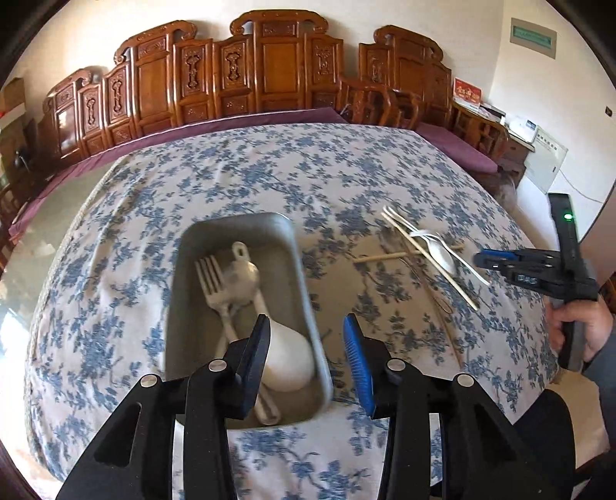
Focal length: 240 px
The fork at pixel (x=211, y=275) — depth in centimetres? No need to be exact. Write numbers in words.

Twenty-four centimetres

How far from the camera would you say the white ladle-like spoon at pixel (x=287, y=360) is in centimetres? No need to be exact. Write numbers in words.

Eighteen centimetres

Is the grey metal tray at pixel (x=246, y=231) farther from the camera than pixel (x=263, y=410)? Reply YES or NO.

YES

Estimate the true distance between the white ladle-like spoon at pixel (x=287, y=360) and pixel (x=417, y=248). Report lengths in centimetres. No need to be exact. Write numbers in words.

Twenty-three centimetres

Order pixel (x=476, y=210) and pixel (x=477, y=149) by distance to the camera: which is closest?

Pixel (x=476, y=210)

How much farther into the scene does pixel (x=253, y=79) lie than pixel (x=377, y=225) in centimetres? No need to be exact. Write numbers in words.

Sixty-one centimetres

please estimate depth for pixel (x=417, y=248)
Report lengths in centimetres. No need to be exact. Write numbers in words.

Thirty centimetres

